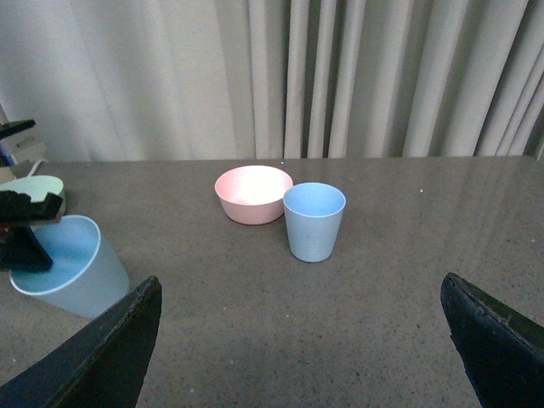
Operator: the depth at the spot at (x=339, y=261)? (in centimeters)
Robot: ~44.1cm
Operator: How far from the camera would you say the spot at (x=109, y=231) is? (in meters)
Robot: ~0.505m
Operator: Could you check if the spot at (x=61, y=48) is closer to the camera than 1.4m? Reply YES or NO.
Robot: YES
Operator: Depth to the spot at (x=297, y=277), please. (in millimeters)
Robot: ~418mm
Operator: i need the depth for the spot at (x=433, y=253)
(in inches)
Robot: ~17.8in
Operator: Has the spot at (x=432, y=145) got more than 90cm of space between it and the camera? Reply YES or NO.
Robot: NO
